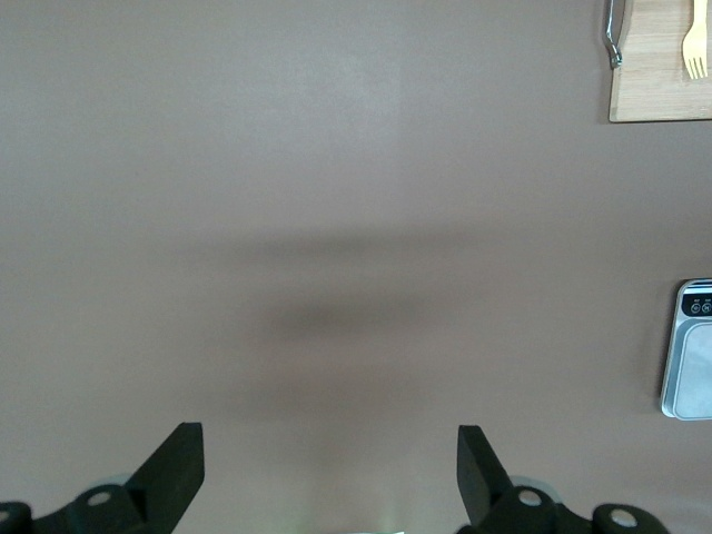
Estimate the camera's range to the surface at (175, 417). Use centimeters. 60 cm.
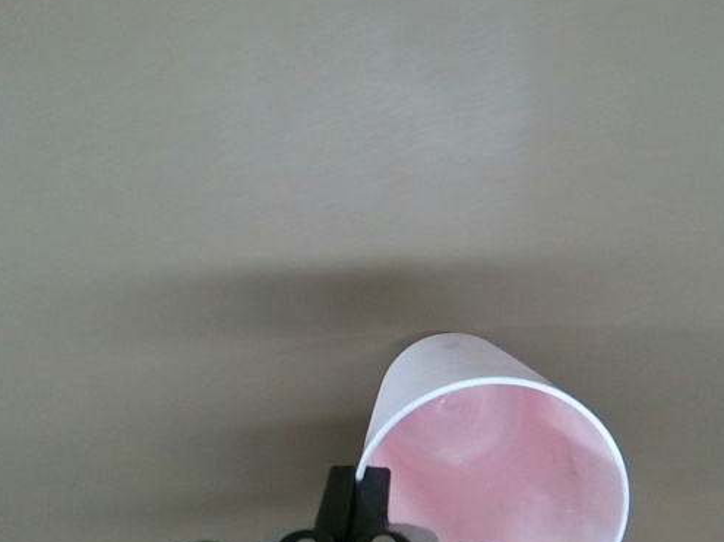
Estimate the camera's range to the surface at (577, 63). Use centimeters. 23 cm.
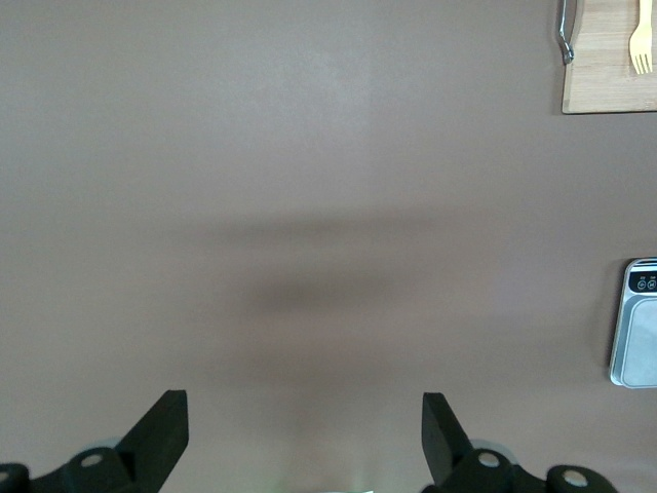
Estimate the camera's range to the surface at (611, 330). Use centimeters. 60 cm.
